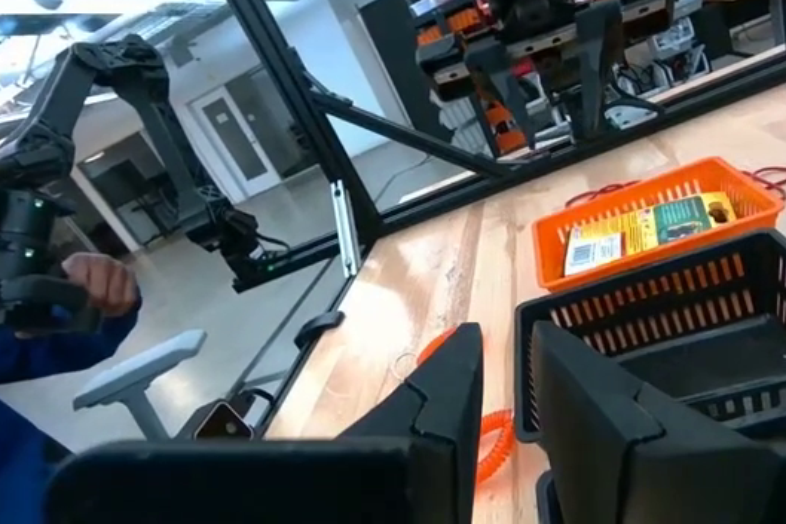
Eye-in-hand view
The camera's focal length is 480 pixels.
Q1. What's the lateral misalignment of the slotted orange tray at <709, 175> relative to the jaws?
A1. It comes to 18.6 cm right.

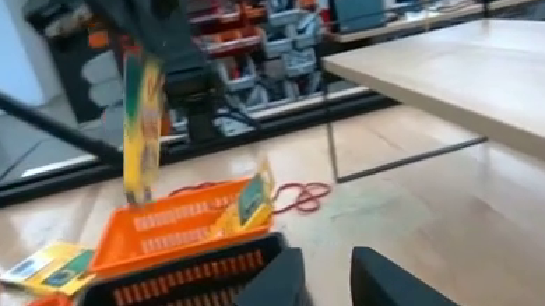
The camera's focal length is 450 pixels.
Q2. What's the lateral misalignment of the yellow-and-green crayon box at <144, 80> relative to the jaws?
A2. It comes to 11.9 cm left.

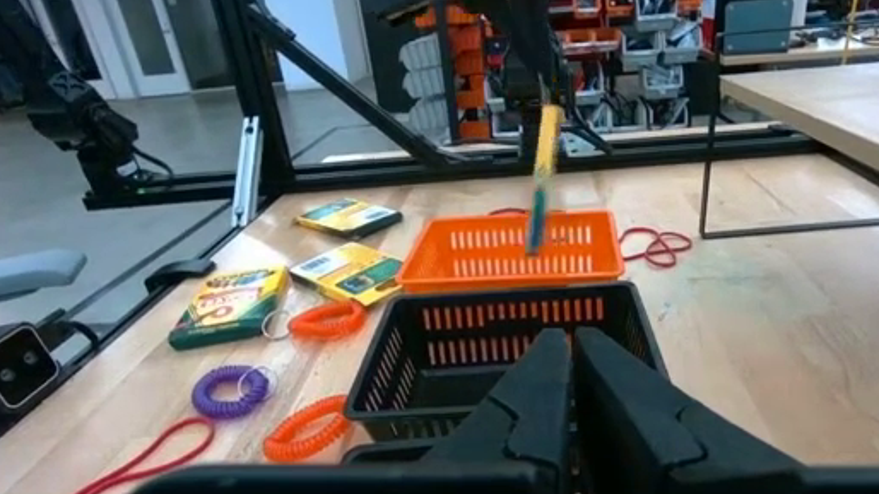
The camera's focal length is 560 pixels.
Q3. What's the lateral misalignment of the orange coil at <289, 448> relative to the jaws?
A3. It comes to 13.5 cm left.

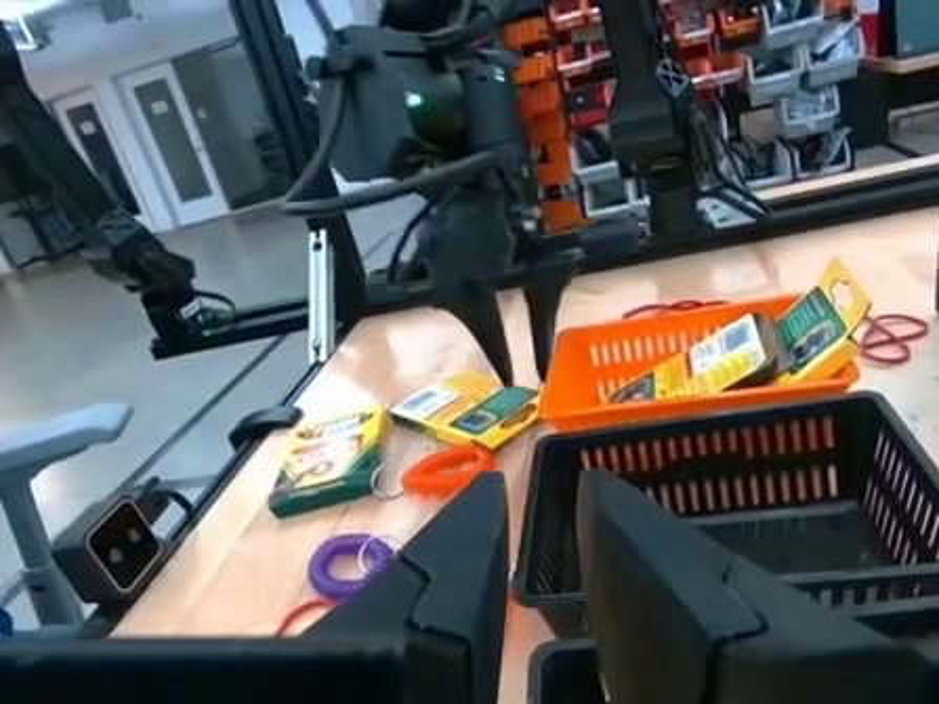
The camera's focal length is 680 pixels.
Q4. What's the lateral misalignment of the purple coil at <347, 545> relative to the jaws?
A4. It comes to 8.0 cm left.

